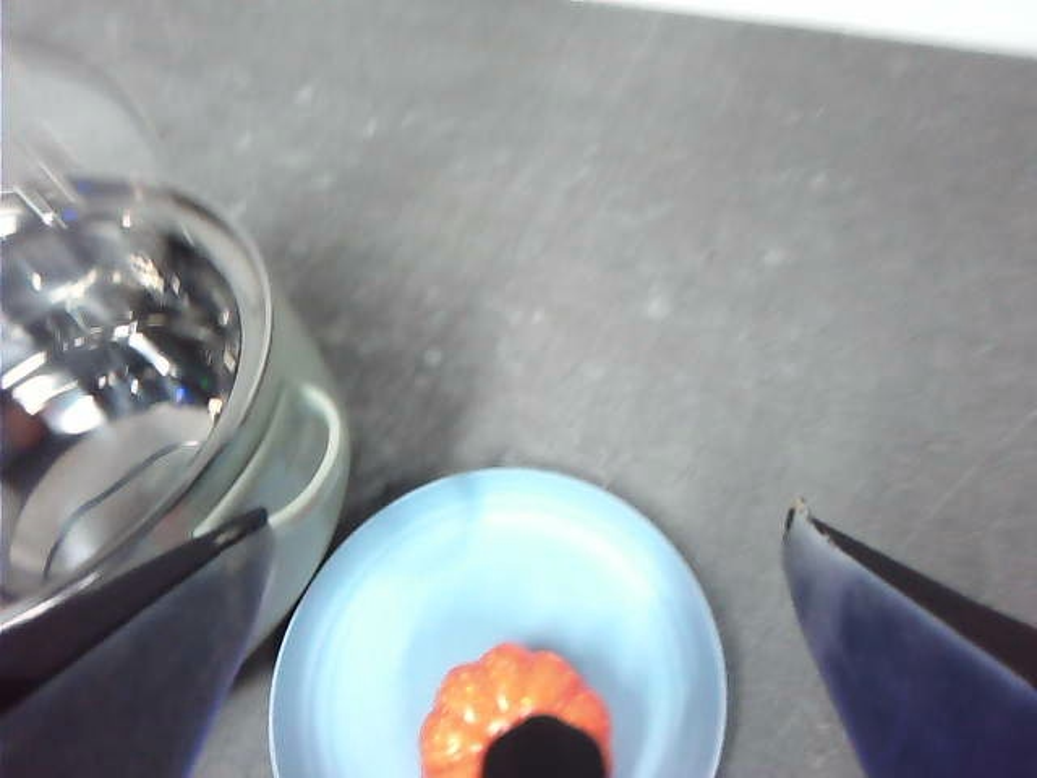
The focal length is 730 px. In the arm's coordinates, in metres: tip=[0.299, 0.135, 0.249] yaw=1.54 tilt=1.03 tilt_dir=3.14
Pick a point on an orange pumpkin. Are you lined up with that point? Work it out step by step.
Orange pumpkin: pixel (516, 684)
Spot straight below the gripper: (543, 748)
Offset right in the image ≈ -0.011 m
Offset up in the image ≈ 0.024 m
Image right, in the arm's axes = (cos(yaw), sin(yaw)) = (cos(1.54), sin(1.54)) = (0.031, 1.000)
Image up, in the arm's axes = (-sin(yaw), cos(yaw)) = (-1.000, 0.031)
Move = offset right × image right + offset up × image up = -0.011 × (0.031, 1.000) + 0.024 × (-1.000, 0.031) = (-0.024, -0.010) m
New position = tip + move = (0.299, 0.135) + (-0.024, -0.010) = (0.275, 0.125) m
Distance to move = √((-0.024)² + (-0.010)²) = 0.026 m
Lined up (within 0.02 m)? 0.026 ≥ 0.02, so no
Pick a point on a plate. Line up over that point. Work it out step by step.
Plate: pixel (488, 558)
Spot straight below the gripper: (543, 748)
Offset right in the image ≈ -0.028 m
Offset up in the image ≈ 0.100 m
Image right, in the arm's axes = (cos(yaw), sin(yaw)) = (cos(1.54), sin(1.54)) = (0.031, 1.000)
Image up, in the arm's axes = (-sin(yaw), cos(yaw)) = (-1.000, 0.031)
Move = offset right × image right + offset up × image up = -0.028 × (0.031, 1.000) + 0.100 × (-1.000, 0.031) = (-0.101, -0.025) m
New position = tip + move = (0.299, 0.135) + (-0.101, -0.025) = (0.198, 0.110) m
Distance to move = √((-0.101)² + (-0.025)²) = 0.104 m
Already lined up (within 0.02 m)? 0.104 ≥ 0.02, so no
